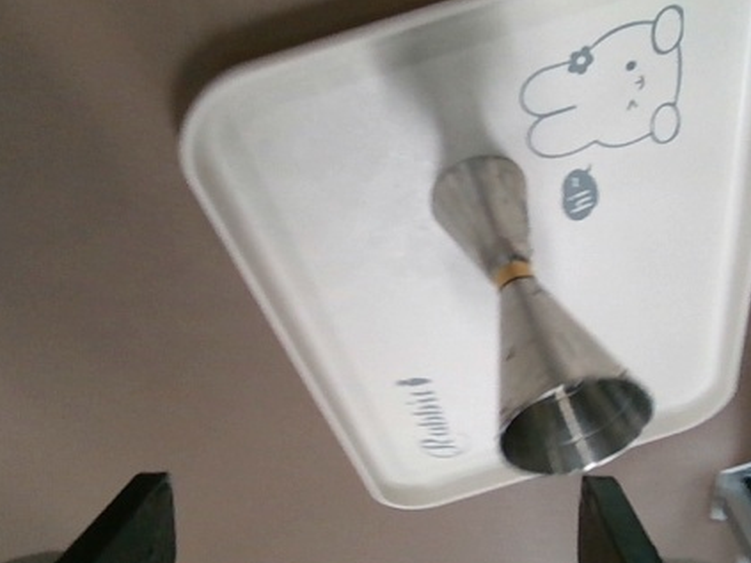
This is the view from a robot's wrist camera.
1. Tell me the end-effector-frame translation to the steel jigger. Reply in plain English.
1.7 inches to the right, 1.3 inches up and 1.9 inches forward to reach the steel jigger.
